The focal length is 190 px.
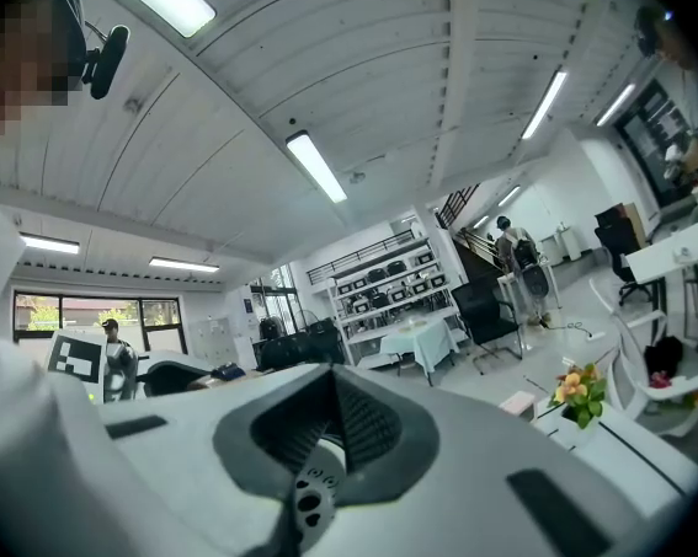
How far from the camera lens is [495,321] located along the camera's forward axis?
182.1 cm

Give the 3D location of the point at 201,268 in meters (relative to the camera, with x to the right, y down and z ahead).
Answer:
(-2.392, -0.156, 2.506)

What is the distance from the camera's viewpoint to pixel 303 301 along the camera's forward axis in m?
4.305

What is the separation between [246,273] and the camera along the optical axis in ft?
12.740

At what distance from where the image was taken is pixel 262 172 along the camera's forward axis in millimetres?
1774

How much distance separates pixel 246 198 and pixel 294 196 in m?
0.649

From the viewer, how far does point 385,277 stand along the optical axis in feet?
10.152

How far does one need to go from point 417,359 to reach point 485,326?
2.789 ft

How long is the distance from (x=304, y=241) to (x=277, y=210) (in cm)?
130.1

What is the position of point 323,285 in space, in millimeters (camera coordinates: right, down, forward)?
(-628, 181, 4473)

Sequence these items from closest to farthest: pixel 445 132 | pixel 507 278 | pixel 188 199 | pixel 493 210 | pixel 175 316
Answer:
pixel 188 199 < pixel 445 132 < pixel 507 278 < pixel 175 316 < pixel 493 210

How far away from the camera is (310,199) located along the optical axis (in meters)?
2.591

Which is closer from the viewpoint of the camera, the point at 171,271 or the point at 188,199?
the point at 188,199

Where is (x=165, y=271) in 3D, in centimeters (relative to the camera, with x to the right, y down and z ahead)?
(-351.1, -13.3, 263.1)

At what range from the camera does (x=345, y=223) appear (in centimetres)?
355.7

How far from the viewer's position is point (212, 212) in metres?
1.967

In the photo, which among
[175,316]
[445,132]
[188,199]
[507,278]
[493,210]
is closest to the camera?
[188,199]

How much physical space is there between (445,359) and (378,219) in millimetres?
2672

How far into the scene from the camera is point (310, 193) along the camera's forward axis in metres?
2.465

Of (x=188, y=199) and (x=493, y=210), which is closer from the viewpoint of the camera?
(x=188, y=199)

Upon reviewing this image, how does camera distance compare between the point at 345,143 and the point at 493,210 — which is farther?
the point at 493,210

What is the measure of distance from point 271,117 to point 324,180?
2.617ft

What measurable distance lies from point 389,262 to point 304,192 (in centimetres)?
184.7
